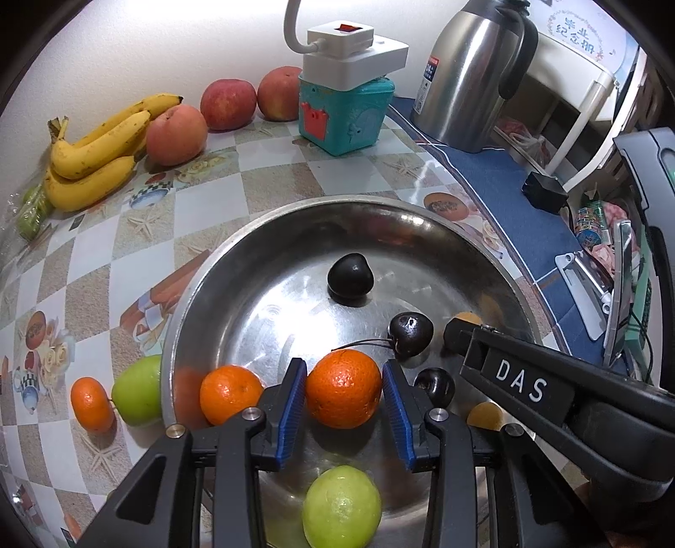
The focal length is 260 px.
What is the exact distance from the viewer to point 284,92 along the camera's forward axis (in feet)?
0.759

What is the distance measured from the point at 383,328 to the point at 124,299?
0.195 metres

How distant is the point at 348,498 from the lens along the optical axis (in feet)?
0.304

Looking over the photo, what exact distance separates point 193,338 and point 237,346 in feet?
0.095

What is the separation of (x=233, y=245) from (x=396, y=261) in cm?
11.4

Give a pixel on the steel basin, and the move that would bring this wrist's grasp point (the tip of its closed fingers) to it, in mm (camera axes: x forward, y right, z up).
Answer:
(198, 294), offset (-3, -79, 36)

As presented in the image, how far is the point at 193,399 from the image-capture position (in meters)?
0.112

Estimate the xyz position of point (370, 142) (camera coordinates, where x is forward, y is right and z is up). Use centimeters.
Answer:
(25.3, 3.2, 17.3)

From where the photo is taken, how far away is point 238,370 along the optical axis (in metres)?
0.119

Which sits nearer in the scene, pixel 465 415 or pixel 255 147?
pixel 465 415

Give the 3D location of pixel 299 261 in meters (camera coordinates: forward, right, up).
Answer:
(0.173, -0.028, 0.024)

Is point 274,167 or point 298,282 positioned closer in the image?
point 298,282

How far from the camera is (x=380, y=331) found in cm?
16.6

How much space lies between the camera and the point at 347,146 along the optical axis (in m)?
0.235

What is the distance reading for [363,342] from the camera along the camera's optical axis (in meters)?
0.162

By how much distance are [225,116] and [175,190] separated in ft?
0.382

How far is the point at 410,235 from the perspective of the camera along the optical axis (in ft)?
0.595

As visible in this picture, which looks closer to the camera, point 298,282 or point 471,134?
point 298,282

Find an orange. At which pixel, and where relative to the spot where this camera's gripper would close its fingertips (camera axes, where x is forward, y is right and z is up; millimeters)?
(342, 389), offset (-25, 0, -4)
